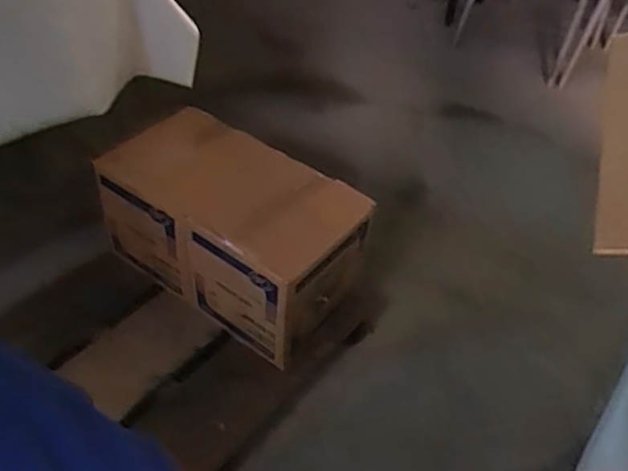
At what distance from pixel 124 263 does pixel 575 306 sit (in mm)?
1267

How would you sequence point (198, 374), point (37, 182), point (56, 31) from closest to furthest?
point (56, 31) < point (198, 374) < point (37, 182)

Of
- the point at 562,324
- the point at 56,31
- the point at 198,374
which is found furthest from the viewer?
the point at 562,324

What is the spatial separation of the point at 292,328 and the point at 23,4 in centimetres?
79.9

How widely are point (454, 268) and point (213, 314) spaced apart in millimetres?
841

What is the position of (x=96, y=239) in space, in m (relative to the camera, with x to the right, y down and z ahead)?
(-0.566, 0.009, 1.619)

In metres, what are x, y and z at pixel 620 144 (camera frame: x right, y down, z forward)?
(0.327, -0.097, 0.663)

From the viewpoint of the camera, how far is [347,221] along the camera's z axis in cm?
141.3

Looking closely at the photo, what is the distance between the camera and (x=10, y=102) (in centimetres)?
111.0

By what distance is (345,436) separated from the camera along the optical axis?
1393 mm

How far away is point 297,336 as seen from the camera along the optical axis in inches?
54.40

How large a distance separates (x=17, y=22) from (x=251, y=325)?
0.741 m

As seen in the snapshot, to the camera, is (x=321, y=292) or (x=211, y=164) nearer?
(x=321, y=292)

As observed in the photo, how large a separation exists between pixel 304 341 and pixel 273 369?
95 millimetres

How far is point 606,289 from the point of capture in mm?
1757

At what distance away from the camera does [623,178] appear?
0.693 m

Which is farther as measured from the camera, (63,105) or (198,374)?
(198,374)

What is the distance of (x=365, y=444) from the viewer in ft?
4.531

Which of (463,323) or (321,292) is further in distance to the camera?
(463,323)

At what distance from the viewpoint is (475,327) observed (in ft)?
6.157

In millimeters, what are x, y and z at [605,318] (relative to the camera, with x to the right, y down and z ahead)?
(805, 230, 1718)

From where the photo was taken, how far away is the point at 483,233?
1.953m

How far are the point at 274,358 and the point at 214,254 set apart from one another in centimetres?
28.8
